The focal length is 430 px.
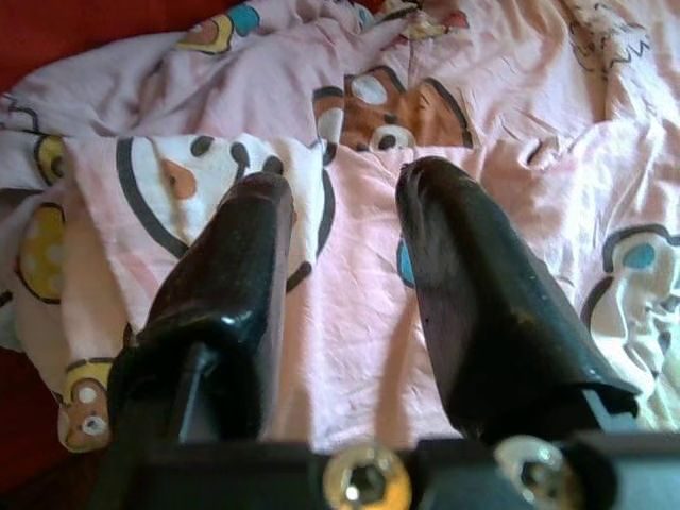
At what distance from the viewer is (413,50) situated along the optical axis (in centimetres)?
52.0

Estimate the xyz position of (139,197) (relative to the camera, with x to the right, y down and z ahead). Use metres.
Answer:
(-0.128, -0.035, 0.276)

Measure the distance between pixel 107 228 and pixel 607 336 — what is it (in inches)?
15.17

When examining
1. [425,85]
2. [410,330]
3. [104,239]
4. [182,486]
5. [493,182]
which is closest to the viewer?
[182,486]

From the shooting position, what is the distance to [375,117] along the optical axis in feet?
1.507

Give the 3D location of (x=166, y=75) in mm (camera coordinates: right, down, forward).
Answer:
(-150, -154, 374)

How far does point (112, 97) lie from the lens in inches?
14.47

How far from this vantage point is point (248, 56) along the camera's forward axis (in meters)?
0.412

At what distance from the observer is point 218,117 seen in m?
0.351

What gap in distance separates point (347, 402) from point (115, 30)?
385 mm

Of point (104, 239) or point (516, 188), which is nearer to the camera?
point (104, 239)

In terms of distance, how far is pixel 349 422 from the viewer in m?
0.296

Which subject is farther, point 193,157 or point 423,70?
point 423,70

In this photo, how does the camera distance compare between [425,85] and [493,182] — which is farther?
[425,85]

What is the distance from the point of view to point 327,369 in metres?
0.292

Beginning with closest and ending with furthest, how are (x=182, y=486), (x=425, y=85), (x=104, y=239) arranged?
(x=182, y=486) → (x=104, y=239) → (x=425, y=85)

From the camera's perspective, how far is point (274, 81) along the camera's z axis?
0.408 m

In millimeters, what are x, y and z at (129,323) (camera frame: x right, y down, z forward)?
(-133, 47, 273)

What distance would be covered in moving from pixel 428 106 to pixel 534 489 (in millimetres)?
455

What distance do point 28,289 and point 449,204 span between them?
344mm

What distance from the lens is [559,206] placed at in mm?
341

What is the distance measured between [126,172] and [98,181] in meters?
0.018

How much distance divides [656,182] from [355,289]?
0.297 metres
